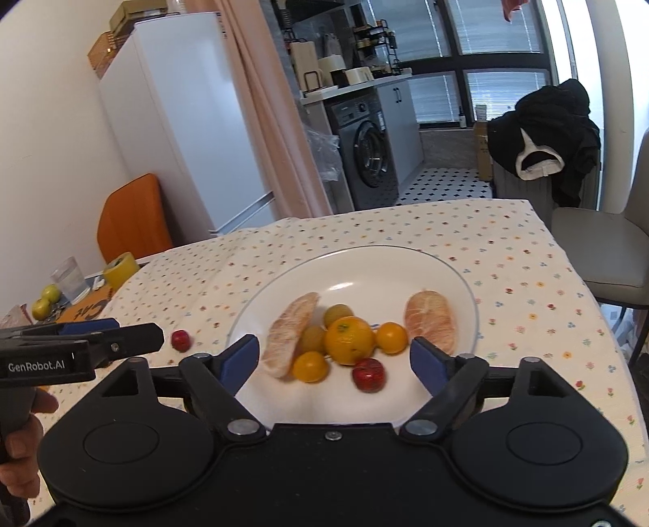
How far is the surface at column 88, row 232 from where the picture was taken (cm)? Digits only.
104.2
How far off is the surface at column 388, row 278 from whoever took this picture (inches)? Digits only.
11.5
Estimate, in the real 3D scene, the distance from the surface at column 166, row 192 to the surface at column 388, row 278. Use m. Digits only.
1.089
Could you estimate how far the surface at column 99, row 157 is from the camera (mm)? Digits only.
1015
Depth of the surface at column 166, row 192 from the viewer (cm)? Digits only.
104.8
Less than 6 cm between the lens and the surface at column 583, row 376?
no
